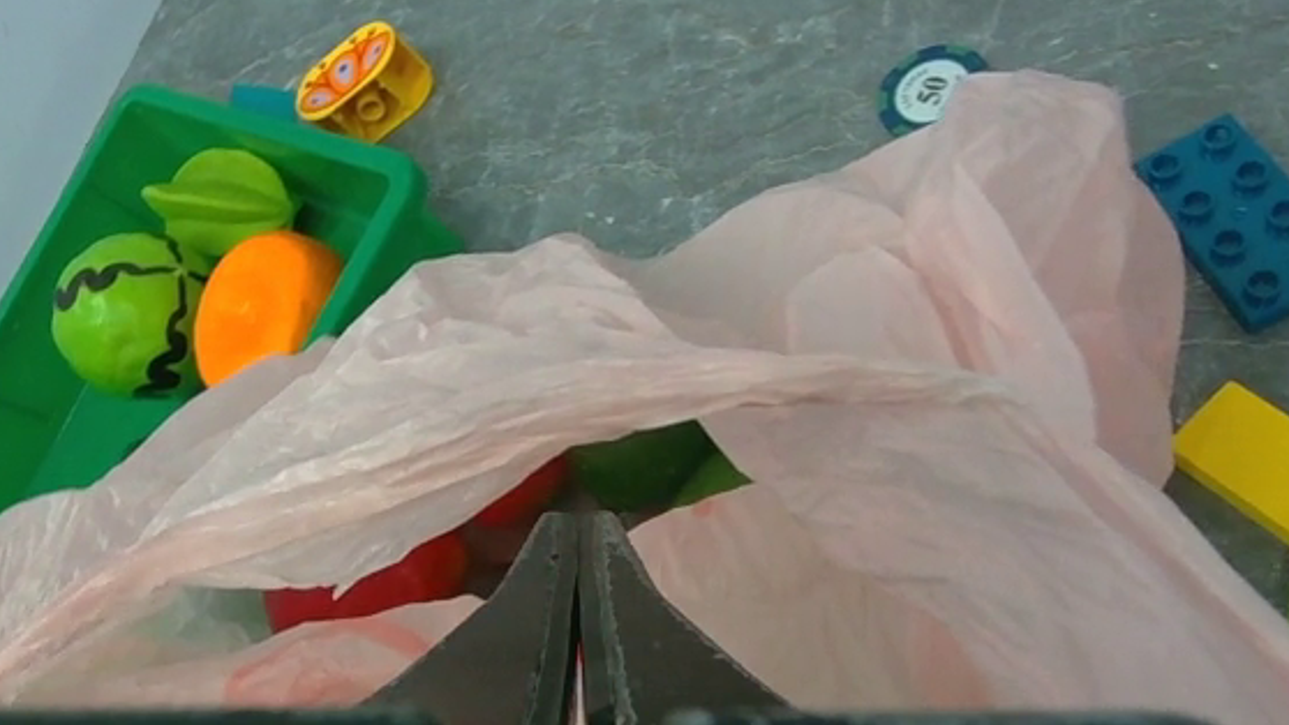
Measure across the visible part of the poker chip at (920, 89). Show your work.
Actual span ≈ 4.0 cm
Edge pixels: (884, 126), (962, 48)
Span in the image = √((962 - 884)² + (126 - 48)²) = 110 px
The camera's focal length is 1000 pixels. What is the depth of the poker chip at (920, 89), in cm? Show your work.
Distance from the camera = focal length × actual span / span in the image = 1000 × 4.0 / 110 = 36.4 cm
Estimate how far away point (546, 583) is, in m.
0.110
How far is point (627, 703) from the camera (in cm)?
7.9
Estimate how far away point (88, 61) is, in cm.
72.7
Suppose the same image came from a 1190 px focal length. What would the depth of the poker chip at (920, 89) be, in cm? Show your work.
Distance from the camera = focal length × actual span / span in the image = 1190 × 4.0 / 110 = 43.3 cm
